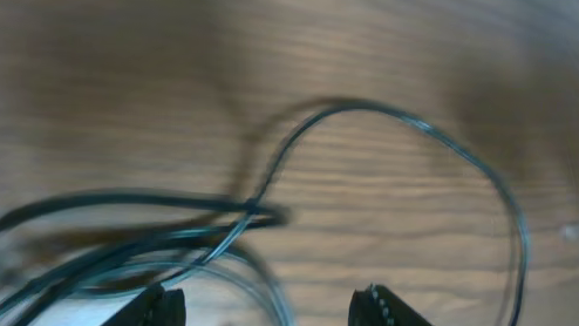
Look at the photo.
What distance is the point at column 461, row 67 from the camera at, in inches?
The depth is 10.5 inches.
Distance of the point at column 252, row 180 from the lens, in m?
Approximately 0.193 meters.
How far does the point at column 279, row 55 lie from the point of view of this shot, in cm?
It's 20.1 centimeters away.
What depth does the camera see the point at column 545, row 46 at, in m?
I'd say 0.315 meters.
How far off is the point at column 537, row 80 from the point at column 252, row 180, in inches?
Approximately 10.0 inches.
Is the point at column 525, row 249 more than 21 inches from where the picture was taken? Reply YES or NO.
NO
